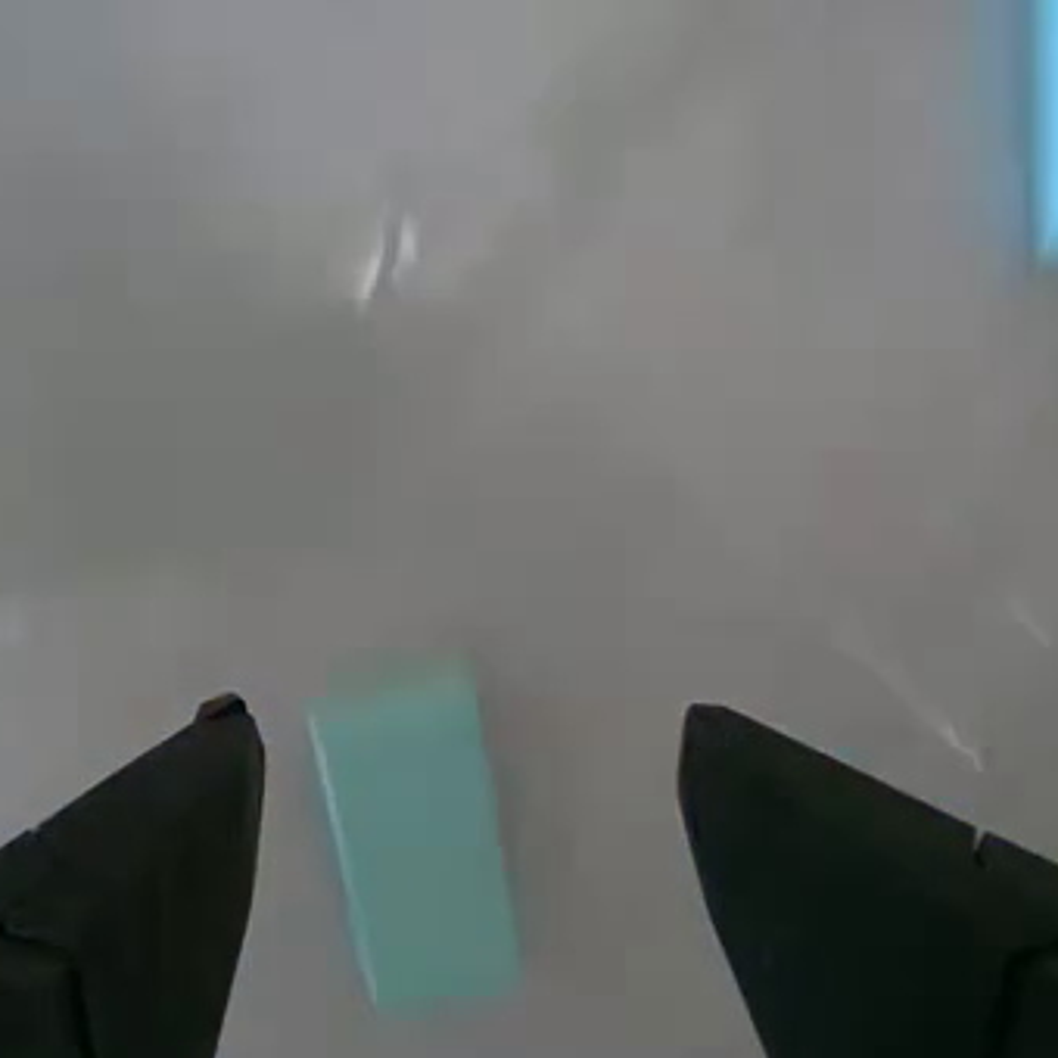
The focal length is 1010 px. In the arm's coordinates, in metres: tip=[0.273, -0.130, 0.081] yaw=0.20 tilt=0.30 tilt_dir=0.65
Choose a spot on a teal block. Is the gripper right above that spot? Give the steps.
Teal block: at (409, 838)
Spot straight below the gripper: (323, 582)
Offset right in the image ≈ 0.014 m
Offset up in the image ≈ -0.049 m
Image right, in the arm's axes = (cos(yaw), sin(yaw)) = (cos(0.20), sin(0.20)) = (0.980, 0.199)
Image up, in the arm's axes = (-sin(yaw), cos(yaw)) = (-0.199, 0.980)
Move = offset right × image right + offset up × image up = 0.014 × (0.980, 0.199) + (-0.049) × (-0.199, 0.980) = (0.023, -0.045) m
Target = tip + move = (0.273, -0.130) + (0.023, -0.045) = (0.296, -0.175) m
Distance to move = √(0.023² + (-0.045)²) = 0.051 m
Lined up (within 0.02 m)? 0.051 ≥ 0.02, so no
